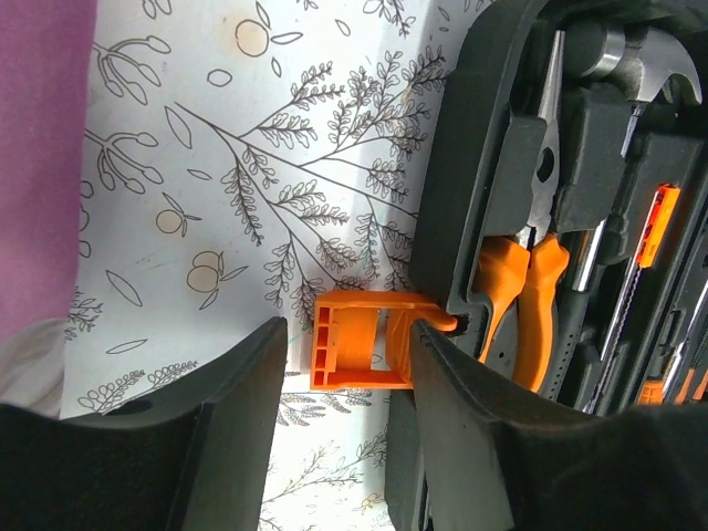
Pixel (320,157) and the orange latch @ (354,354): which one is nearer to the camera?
The nearer one is pixel (320,157).

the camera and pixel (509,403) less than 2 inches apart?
Nope

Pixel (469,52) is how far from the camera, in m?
Looks like 0.136 meters.

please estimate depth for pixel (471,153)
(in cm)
About 13.1 centimeters.

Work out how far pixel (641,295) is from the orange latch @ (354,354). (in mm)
I get 151 millimeters.

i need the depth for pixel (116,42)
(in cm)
10.1 centimeters.

